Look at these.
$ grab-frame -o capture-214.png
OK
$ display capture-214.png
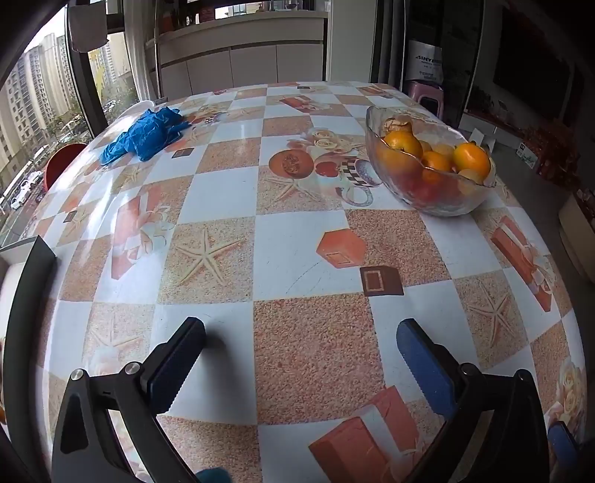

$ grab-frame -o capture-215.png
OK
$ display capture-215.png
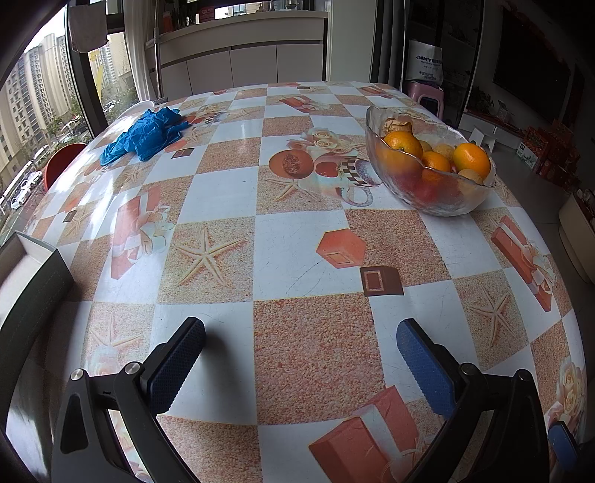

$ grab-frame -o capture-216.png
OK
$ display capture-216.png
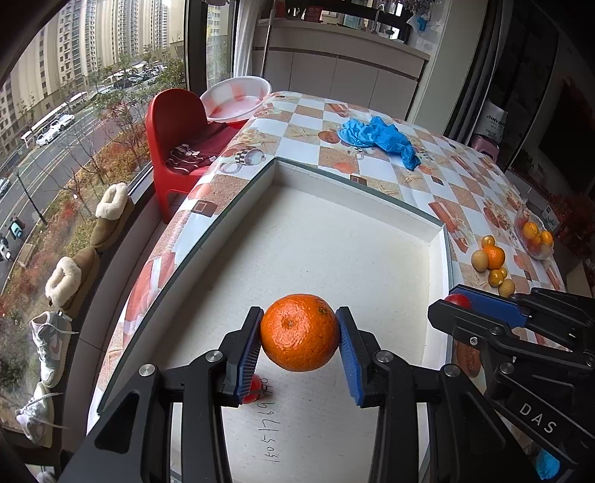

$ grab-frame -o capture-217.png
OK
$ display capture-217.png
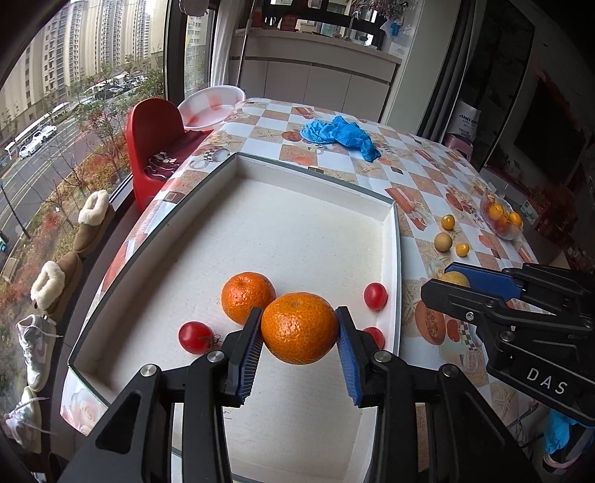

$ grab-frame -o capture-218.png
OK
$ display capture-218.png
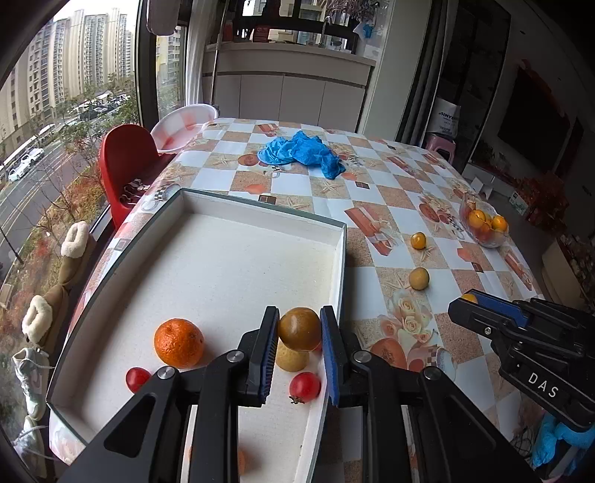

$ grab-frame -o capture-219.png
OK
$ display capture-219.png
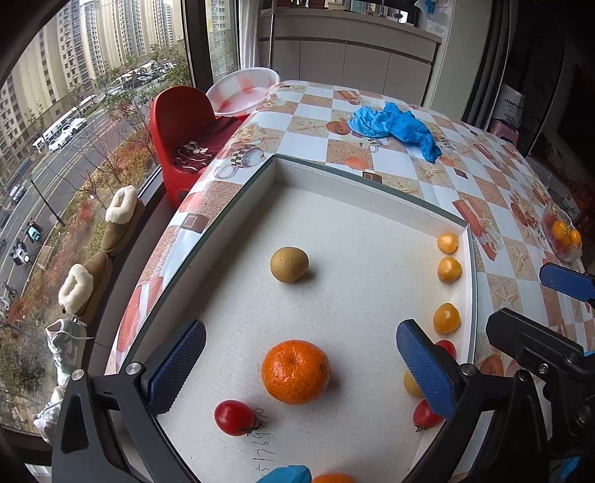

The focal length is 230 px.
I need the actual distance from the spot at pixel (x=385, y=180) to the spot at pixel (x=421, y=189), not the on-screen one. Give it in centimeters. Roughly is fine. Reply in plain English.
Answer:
Straight line: 5 cm.
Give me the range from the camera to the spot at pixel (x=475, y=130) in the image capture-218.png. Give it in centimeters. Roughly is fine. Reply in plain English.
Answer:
Looks like 156 cm.
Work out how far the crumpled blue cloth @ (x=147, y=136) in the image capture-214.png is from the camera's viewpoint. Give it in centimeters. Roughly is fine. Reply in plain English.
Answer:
Roughly 23 cm.
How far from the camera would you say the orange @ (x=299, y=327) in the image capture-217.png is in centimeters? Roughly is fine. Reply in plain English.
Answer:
Maybe 9 cm.
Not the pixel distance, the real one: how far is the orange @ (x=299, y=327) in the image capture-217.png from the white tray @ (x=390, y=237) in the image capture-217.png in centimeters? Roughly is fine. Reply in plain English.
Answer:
Around 17 cm, point to point.
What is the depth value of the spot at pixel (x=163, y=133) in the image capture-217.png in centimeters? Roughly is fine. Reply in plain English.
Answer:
Its depth is about 71 cm.
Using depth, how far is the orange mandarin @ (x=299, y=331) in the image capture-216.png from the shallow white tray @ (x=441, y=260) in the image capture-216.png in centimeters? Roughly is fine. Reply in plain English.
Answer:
roughly 18 cm
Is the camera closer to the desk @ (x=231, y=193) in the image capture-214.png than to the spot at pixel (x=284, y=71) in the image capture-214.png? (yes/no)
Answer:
yes
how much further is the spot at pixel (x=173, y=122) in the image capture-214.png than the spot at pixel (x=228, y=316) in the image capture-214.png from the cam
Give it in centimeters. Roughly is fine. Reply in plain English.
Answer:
Roughly 17 cm.
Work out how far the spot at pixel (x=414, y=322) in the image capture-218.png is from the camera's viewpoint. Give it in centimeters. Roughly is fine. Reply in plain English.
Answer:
Approximately 22 cm.
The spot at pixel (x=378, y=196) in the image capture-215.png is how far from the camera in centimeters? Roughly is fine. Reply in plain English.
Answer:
Approximately 18 cm.
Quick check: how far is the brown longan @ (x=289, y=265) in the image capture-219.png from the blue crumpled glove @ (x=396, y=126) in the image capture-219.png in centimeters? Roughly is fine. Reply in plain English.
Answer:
Somewhere around 31 cm.
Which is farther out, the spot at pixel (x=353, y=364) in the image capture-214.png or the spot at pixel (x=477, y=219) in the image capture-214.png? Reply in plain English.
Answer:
The spot at pixel (x=477, y=219) in the image capture-214.png is the more distant one.
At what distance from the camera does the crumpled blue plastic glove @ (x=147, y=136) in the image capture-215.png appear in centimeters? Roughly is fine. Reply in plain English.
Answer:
The camera is 22 cm from the crumpled blue plastic glove @ (x=147, y=136) in the image capture-215.png.
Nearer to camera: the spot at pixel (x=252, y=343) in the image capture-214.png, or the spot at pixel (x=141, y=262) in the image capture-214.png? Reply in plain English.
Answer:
Pretty sure it's the spot at pixel (x=252, y=343) in the image capture-214.png.
